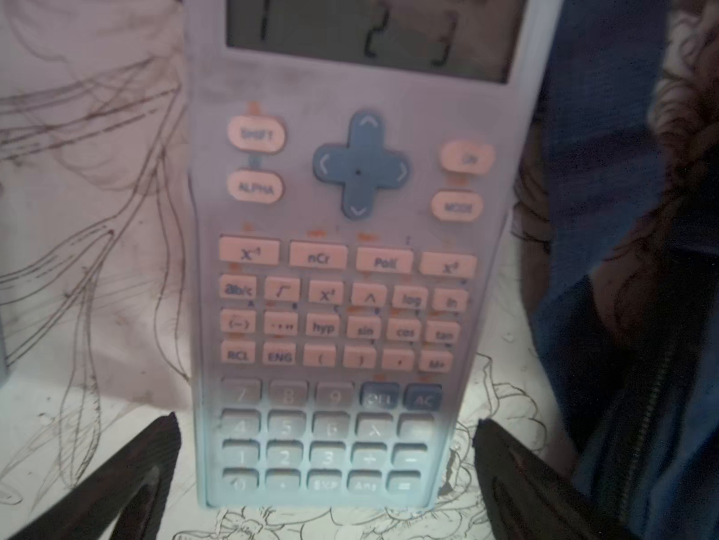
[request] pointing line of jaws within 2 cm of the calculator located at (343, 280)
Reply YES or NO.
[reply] NO.
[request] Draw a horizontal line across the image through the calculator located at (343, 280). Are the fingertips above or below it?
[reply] Below.
